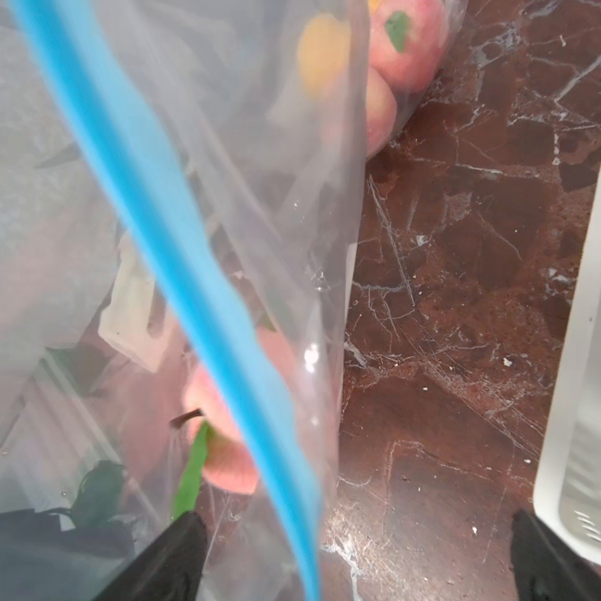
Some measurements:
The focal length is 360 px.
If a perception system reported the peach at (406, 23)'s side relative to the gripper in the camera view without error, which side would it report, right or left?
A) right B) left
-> A
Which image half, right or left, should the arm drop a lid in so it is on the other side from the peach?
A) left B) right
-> A
